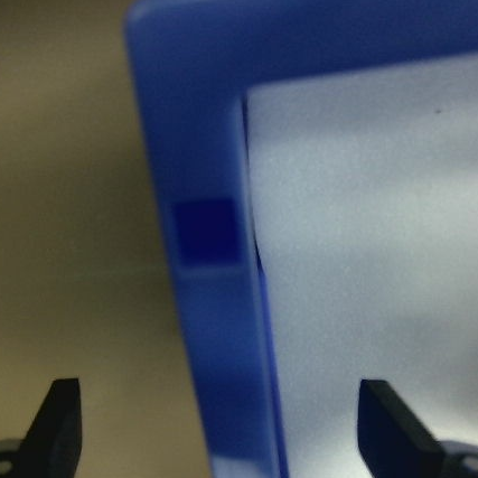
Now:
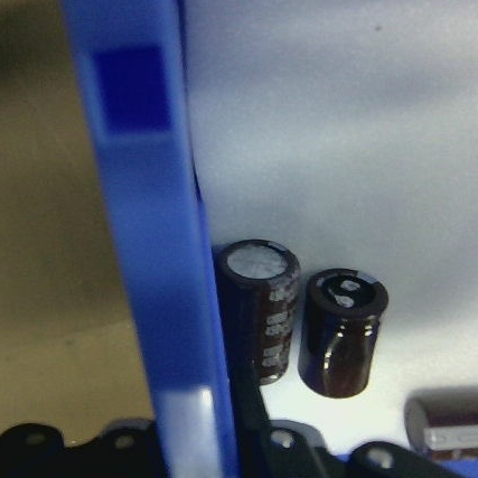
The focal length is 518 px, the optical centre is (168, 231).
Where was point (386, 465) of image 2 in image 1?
on the gripper
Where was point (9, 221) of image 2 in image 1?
out of view
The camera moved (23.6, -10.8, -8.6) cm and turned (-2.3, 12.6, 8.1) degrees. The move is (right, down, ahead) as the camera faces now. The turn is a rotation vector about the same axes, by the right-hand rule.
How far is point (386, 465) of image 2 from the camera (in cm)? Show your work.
Match in image 1: it moves with the camera, so can't triangulate
Depth: about 10.2 cm
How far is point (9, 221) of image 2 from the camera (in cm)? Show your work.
Match in image 1: out of view, so can't triangulate
Depth: about 28.0 cm
